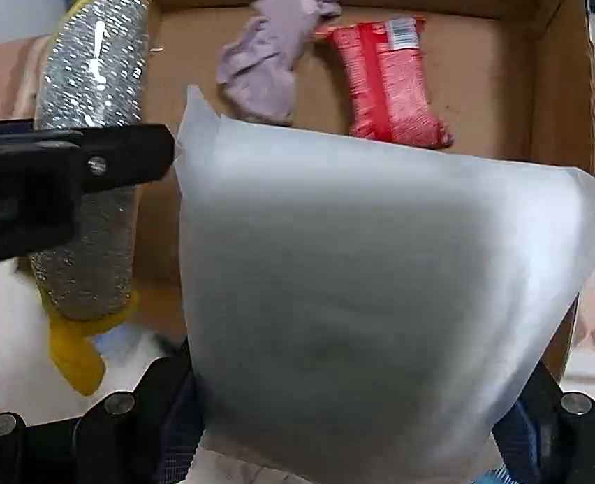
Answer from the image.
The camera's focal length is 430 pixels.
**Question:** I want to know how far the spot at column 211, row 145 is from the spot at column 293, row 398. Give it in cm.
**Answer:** 5.5 centimeters

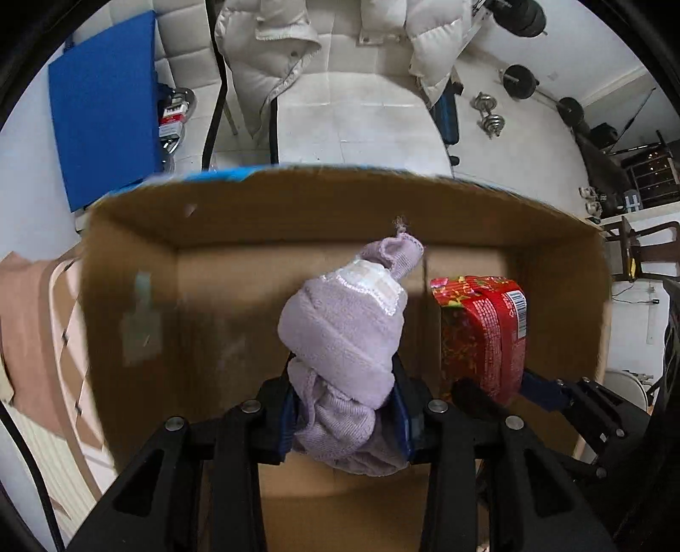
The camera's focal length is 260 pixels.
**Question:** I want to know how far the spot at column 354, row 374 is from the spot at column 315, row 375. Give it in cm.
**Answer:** 1.3 centimeters

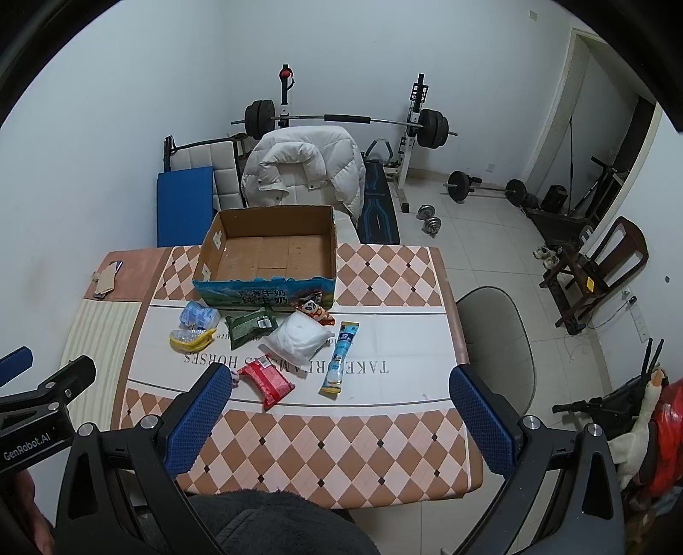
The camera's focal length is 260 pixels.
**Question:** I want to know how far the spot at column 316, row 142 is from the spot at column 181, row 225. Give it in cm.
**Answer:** 82.3 centimeters

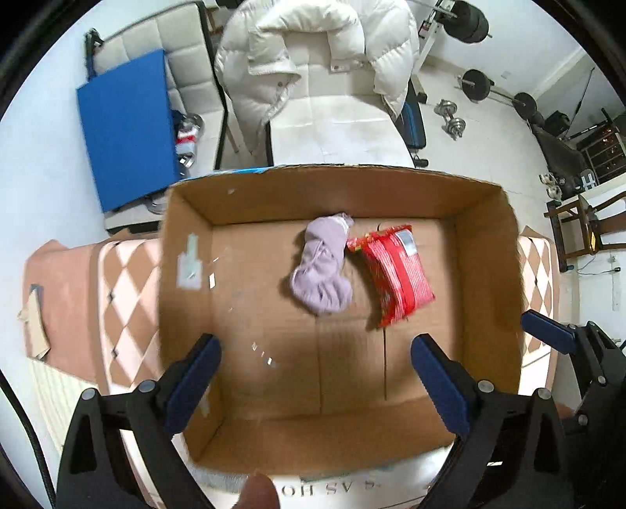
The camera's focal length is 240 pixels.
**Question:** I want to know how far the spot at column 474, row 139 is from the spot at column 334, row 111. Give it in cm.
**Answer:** 133.7 centimeters

